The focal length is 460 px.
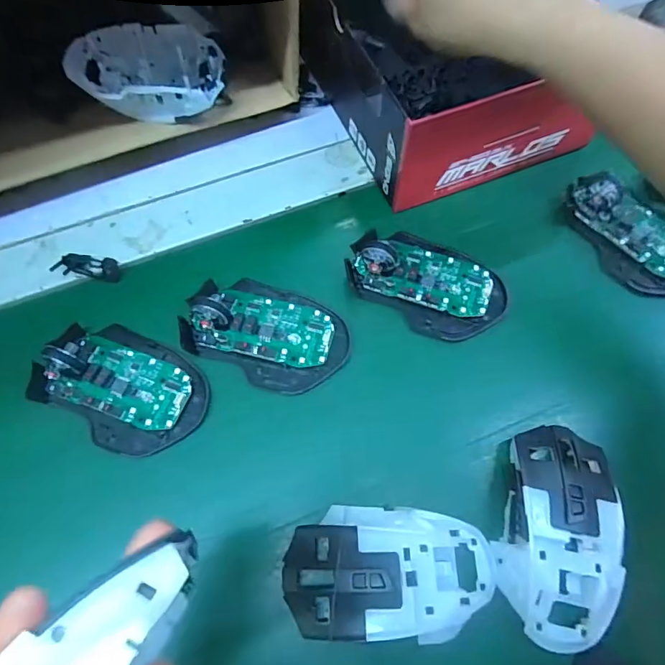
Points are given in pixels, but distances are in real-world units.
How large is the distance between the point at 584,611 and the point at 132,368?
30.6cm

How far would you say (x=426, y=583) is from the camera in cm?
24.0

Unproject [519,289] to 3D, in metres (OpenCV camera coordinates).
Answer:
(0.153, -0.035, 0.375)

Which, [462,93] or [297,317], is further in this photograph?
[462,93]

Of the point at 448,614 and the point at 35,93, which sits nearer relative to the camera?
the point at 448,614

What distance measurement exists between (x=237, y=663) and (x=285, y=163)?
364mm

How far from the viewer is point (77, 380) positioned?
0.30 m

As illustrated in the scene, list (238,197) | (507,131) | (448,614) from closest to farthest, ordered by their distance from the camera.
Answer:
(448,614) → (507,131) → (238,197)

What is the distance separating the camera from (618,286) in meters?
0.35

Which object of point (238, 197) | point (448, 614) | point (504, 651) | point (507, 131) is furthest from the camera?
point (238, 197)

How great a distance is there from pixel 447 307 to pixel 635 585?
0.23 metres

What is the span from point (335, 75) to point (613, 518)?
0.42 metres

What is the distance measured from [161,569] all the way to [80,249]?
0.29m

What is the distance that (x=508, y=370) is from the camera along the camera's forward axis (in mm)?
374

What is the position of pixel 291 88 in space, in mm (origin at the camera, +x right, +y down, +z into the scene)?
(-34, -204, 385)

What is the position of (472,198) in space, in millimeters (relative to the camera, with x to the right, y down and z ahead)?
(121, -116, 398)

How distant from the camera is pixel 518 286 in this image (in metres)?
0.38

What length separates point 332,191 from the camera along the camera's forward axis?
1.262ft

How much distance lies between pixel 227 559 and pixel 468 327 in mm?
224

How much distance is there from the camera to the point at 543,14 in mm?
236

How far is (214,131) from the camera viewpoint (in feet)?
1.33

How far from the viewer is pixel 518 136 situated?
0.35 m
